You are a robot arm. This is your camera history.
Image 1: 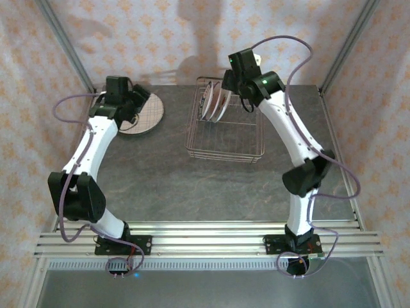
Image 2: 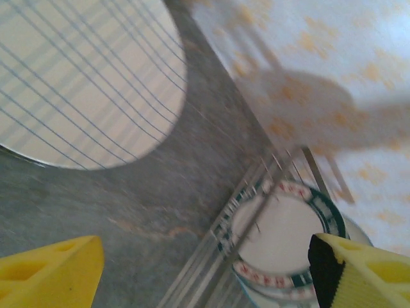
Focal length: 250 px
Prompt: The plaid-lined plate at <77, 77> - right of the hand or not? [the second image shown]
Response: no

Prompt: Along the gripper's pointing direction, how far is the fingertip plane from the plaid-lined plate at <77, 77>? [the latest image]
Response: 20.0 centimeters

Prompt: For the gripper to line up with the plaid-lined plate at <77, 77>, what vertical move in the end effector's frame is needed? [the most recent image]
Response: up: 3.0 centimeters

